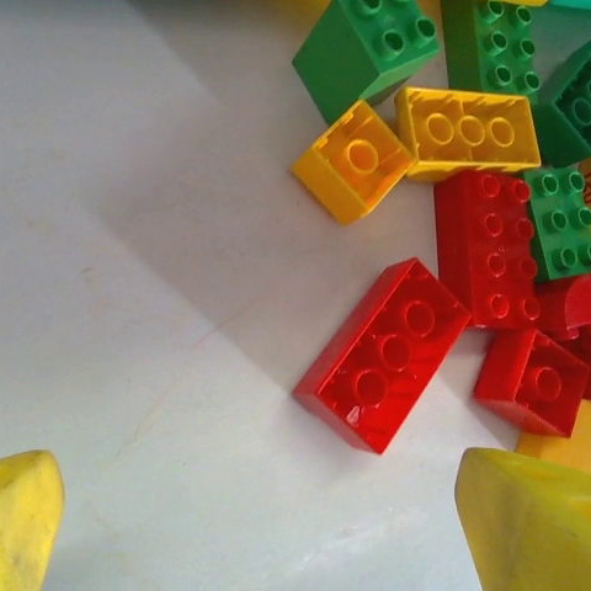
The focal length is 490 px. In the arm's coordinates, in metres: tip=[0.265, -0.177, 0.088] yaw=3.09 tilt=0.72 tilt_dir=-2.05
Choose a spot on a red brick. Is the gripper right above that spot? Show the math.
Red brick: pixel (385, 355)
Where the gripper would land: (183, 440)
Error right in the picture ≈ 0.067 m
Error up in the picture ≈ 0.027 m
Picture right, in the arm's axes = (cos(yaw), sin(yaw)) = (cos(3.09), sin(3.09)) = (-0.999, 0.052)
Picture up, in the arm's axes = (-sin(yaw), cos(yaw)) = (-0.052, -0.999)
Move = error right × picture right + error up × picture up = 0.067 × (-0.999, 0.052) + 0.027 × (-0.052, -0.999) = (-0.068, -0.023) m
New position = tip + move = (0.265, -0.177) + (-0.068, -0.023) = (0.197, -0.200) m
Distance to move = √((-0.068)² + (-0.023)²) = 0.072 m
Lined up (within 0.02 m)? 0.072 ≥ 0.02, so no
